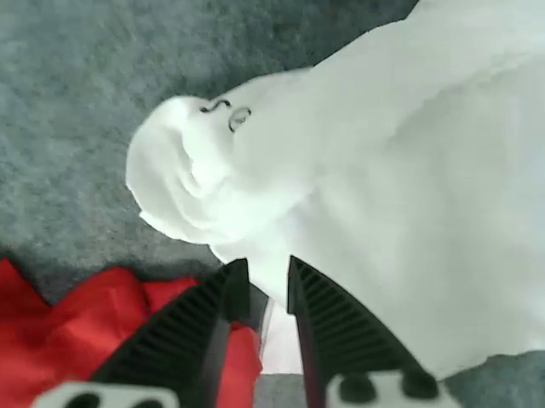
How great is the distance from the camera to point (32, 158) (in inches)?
7.26

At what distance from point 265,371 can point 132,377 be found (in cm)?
17.4

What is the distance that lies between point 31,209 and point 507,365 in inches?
11.29

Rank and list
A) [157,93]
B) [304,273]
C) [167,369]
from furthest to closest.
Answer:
[157,93], [304,273], [167,369]

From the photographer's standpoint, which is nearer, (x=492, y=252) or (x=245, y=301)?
(x=245, y=301)

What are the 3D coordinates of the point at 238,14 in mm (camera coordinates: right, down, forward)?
(-11, -77, 161)

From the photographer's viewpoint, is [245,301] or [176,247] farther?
[176,247]

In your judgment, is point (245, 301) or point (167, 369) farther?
point (245, 301)

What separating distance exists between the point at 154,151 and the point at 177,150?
0.011 meters

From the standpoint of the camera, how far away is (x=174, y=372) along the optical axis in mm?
83

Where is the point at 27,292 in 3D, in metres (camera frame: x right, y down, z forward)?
(-0.131, 0.051, 0.216)

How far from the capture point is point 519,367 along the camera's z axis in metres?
0.240

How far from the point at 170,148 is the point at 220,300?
0.095 meters

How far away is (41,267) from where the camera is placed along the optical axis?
8.54 inches

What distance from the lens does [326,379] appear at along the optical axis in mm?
81

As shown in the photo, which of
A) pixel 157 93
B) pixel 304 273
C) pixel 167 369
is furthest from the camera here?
pixel 157 93

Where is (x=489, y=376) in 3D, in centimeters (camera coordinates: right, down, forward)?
(13.9, 10.8, 23.9)

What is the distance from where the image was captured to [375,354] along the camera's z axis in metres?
0.087

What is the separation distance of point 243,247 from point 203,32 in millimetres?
100

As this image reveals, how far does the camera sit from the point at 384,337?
0.092 m

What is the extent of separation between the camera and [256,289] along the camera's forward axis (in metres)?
0.210

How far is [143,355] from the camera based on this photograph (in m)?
0.088

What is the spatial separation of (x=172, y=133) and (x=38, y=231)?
9.3 cm
